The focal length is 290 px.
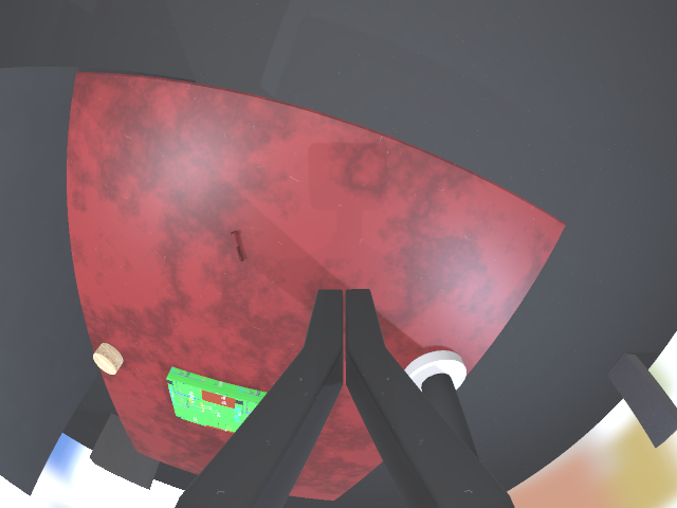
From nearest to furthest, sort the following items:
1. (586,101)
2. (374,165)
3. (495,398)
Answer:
(374,165) < (586,101) < (495,398)

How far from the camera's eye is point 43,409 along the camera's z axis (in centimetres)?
41.0

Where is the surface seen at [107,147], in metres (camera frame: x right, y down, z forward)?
(-0.246, -0.113, 0.231)

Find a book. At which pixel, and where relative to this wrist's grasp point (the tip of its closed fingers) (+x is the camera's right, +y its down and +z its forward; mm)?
(211,400), offset (-190, 197, 269)

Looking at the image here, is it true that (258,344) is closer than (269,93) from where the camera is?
Yes

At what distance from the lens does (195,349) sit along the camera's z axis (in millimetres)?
354

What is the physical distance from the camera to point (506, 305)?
32.8cm

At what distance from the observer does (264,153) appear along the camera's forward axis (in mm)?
246

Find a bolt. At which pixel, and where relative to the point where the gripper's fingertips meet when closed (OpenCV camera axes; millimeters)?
(234, 235), offset (-103, -37, 171)

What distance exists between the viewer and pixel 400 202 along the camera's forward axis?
26.9cm

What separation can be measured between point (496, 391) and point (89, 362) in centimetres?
228.0

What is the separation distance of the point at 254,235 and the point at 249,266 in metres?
0.036

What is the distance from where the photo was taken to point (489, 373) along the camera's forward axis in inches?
63.75

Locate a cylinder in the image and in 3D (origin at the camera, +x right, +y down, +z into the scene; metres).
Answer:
(108, 358), at (-0.358, 0.162, 0.341)

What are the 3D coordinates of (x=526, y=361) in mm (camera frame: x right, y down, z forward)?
(1253, 717, 1599)

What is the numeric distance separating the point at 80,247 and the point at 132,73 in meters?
0.557

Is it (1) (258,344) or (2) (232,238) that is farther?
(1) (258,344)

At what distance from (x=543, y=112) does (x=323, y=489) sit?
1552 mm

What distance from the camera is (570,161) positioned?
40.25 inches

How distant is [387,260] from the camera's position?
296 millimetres
